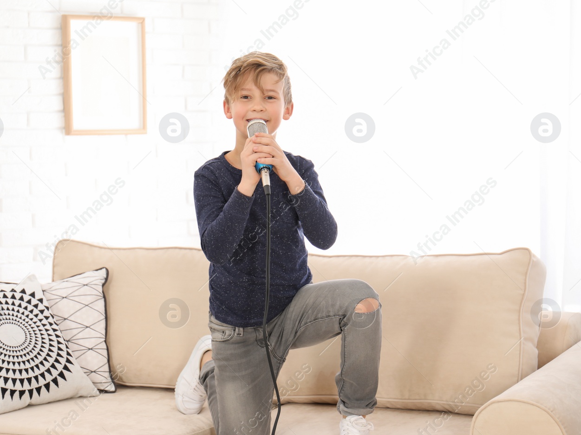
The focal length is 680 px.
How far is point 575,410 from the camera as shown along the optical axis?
141 cm

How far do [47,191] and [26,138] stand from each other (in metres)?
0.25

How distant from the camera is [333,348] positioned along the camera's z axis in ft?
6.52

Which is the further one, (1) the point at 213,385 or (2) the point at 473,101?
(2) the point at 473,101

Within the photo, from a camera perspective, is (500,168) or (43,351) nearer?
(43,351)

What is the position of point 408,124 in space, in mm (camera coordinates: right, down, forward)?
(466, -366, 2682)

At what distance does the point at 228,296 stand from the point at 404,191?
1.21 meters

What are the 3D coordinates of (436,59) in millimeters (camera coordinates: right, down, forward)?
(554, -601, 2596)

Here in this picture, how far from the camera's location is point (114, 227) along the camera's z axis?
3159 mm

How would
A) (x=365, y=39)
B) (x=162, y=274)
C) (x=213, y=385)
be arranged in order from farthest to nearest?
(x=365, y=39), (x=162, y=274), (x=213, y=385)

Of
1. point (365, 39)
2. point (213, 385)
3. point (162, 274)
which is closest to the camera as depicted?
point (213, 385)

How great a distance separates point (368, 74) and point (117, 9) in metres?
1.21

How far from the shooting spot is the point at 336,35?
2934 millimetres

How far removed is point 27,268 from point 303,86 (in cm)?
147

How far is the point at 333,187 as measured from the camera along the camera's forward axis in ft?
9.67

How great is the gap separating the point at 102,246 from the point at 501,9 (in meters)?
1.62

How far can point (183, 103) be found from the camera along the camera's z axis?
10.8 ft

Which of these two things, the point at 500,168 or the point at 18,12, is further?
the point at 18,12

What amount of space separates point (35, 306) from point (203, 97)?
1.58m

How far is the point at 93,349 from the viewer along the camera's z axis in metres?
2.09

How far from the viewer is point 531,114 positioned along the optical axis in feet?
7.68

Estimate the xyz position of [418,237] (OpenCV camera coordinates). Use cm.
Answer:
(50, 8, 268)

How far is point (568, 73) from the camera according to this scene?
2258 mm
